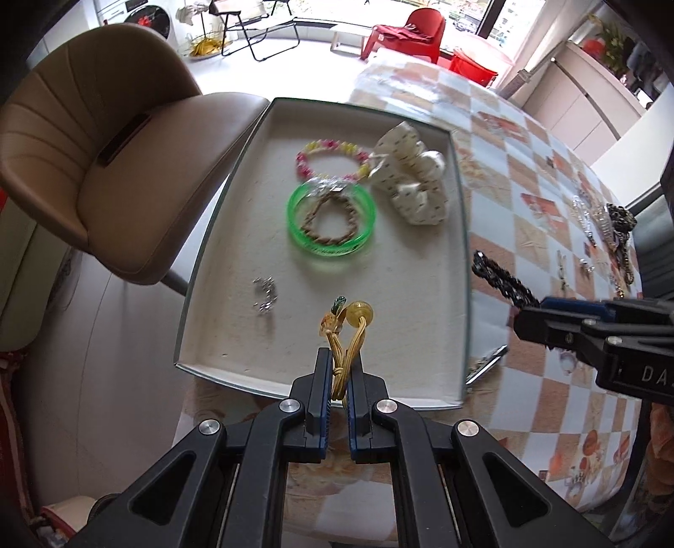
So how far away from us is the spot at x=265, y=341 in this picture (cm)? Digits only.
19

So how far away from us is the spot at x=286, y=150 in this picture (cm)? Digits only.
25

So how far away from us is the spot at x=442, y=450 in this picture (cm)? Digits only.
6

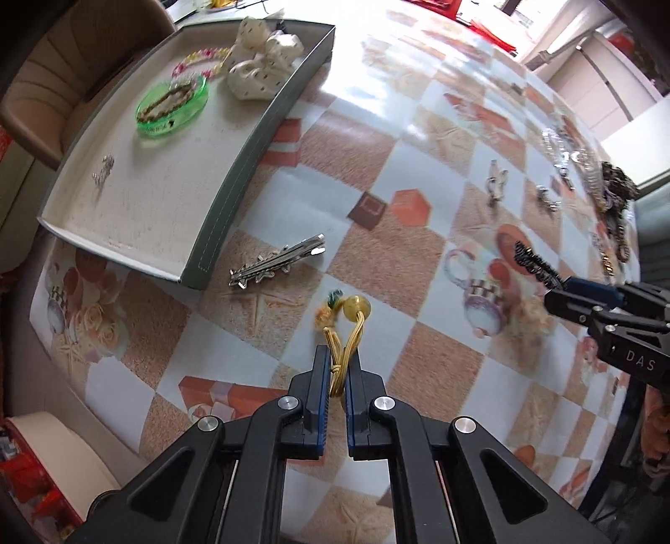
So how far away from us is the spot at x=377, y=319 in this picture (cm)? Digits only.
16

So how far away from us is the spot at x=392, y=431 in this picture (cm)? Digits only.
7

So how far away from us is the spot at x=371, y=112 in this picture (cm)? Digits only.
19

